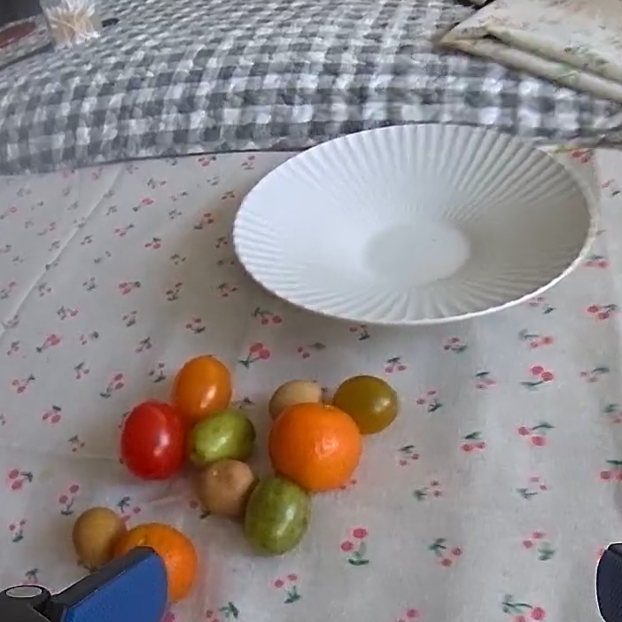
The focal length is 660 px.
Splitting the picture with one vertical line so the orange tomato at x=183, y=553 and the big orange at x=316, y=445 land on different sides, which side gets the orange tomato at x=183, y=553: right or left?
[A] left
[B] right

[A] left

If the big orange at x=316, y=445 and the orange tomato at x=183, y=553 were both pushed rightward across the camera's view, which of the big orange at x=316, y=445 or the orange tomato at x=183, y=553 would be in the lead?
[A] the big orange
[B] the orange tomato

[A] the big orange

Trimming the picture strip by strip from its top, does the orange tomato at x=183, y=553 survive longer than the big orange at x=316, y=445?
[A] no
[B] yes

[B] yes

